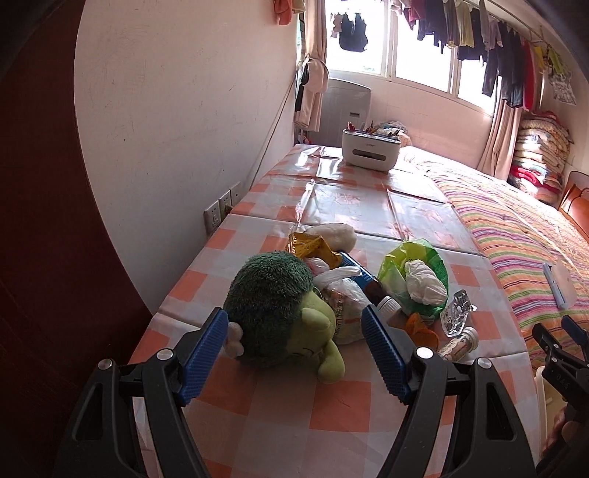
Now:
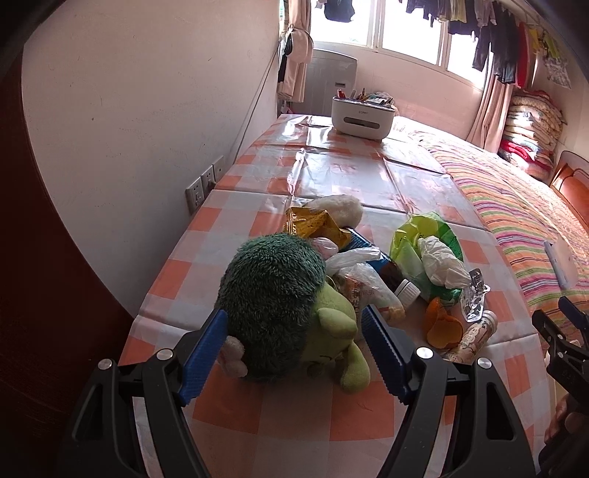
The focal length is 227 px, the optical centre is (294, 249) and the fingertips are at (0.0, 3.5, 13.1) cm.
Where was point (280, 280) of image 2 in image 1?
[273, 283]
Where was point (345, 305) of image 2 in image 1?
[325, 309]
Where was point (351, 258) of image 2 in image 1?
[337, 274]
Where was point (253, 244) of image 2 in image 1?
[256, 257]
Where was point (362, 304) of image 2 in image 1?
[344, 313]
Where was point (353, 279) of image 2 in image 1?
[339, 292]
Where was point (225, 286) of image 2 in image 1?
[233, 287]
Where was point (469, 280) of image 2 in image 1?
[448, 298]
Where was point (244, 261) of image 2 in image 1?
[248, 269]
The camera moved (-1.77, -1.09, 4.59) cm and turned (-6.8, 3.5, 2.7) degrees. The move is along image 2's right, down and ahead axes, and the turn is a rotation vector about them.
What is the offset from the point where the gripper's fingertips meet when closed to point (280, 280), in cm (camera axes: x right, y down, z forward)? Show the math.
Match in image 1: (273, 283)
Lens distortion: small
Corrected for the turn = (273, 283) rotated by (6.8, -3.5, -2.7) degrees = (260, 257)
Shift in y = 257 − 280 = -23 px
Pixels from centre = 257 − 249 = 8 px
Depth = (focal length × move down − pixels from centre × move ahead) ÷ shift = (227 × (-1.09) − 8 × 4.59) ÷ (-23) = (-247.43 − 36.72) ÷ (-23) = -284.15 ÷ (-23) = 12.4 cm
Right of the camera = (x − centre x) × depth ÷ focal length = (280 − 294) × 12.4 ÷ 227 = -0.8 cm
Down from the camera = (y − centre y) × depth ÷ focal length = (280 − 249) × 12.4 ÷ 227 = 1.7 cm
From the fingertips = (right, down, depth) − fingertips = (-0.8, 1.7, 12.4) − (0.0, 3.5, 13.1) = (-0.8, -1.8, -0.7) cm
Between the fingers? no
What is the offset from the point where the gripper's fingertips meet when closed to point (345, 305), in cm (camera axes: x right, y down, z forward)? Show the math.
Match in image 1: (325, 309)
Lens distortion: small
Corrected for the turn = (325, 309) rotated by (6.8, -3.5, -2.7) degrees = (312, 279)
Shift in x = 312 − 345 = -33 px
Pixels from centre = 312 − 294 = 18 px
Depth = (focal length × move right − pixels from centre × move ahead) ÷ shift = (227 × (-1.77) − 18 × 4.59) ÷ (-33) = (-401.79 − 82.62) ÷ (-33) = -484.41 ÷ (-33) = 14.7 cm
Right of the camera ≈ 3.4 cm
Down from the camera ≈ 3.8 cm
From the fingertips = (right, down, depth) − fingertips = (3.4, 3.8, 14.7) − (0.0, 3.5, 13.1) = (3.4, 0.3, 1.6) cm
Between the fingers? maybe
